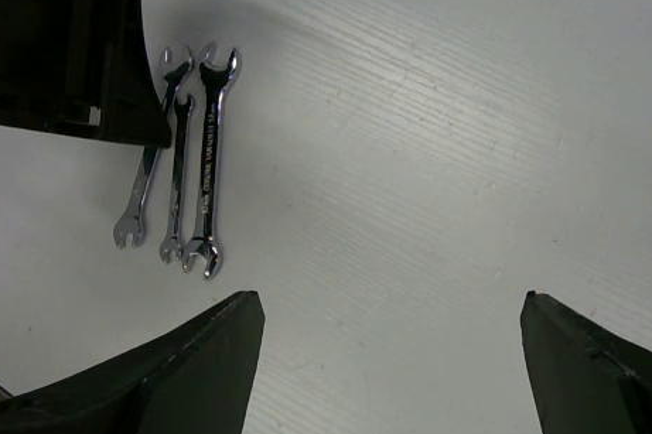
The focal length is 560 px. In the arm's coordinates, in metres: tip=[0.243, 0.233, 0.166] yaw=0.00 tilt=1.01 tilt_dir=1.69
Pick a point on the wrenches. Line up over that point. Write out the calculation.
Wrenches: pixel (207, 181)
Going straight down, the gripper lands at: (447, 306)
Gap right in the picture ≈ -0.147 m
Gap up in the picture ≈ 0.077 m
Picture right, in the arm's axes = (cos(yaw), sin(yaw)) = (cos(0.00), sin(0.00)) = (1.000, 0.000)
Picture up, in the arm's axes = (-sin(yaw), cos(yaw)) = (0.000, 1.000)
Move = gap right * picture right + gap up * picture up = -0.147 * (1.000, 0.000) + 0.077 * (0.000, 1.000) = (-0.147, 0.077) m
Goal = tip + move = (0.243, 0.233) + (-0.147, 0.077) = (0.096, 0.310) m
Distance to move = sqrt((-0.147)^2 + 0.077^2) = 0.166 m
Lined up before the move (within 0.02 m)? 0.166 >= 0.02, so no
